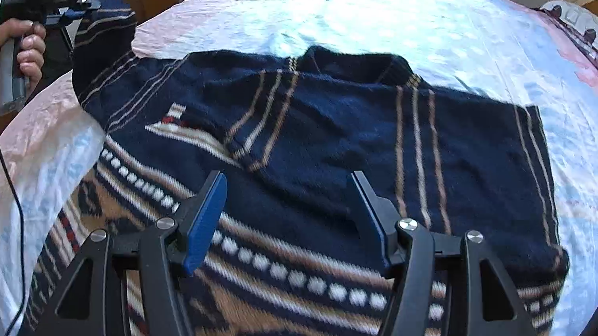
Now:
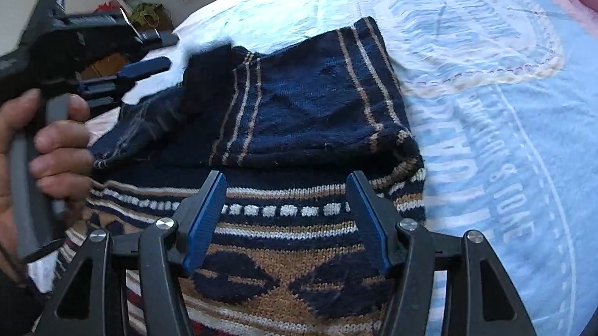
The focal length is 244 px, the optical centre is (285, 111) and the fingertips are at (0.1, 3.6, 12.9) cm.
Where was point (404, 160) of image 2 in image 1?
[558, 279]
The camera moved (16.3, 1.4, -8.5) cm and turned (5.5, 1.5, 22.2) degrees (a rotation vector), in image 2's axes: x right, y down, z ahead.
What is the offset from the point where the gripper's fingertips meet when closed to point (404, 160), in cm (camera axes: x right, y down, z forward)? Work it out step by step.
Same point in image 1: (558, 279)
Lens distortion: too large to triangulate
Depth ≈ 13.2 cm
Right of the camera ≈ 7.2 cm
Down from the camera ≈ 2.9 cm
From the fingertips = (right, down, depth) − fingertips = (7.2, 2.9, 13.2) − (0.1, 3.6, 12.9) = (7.1, -0.7, 0.3) cm
Between the fingers? no
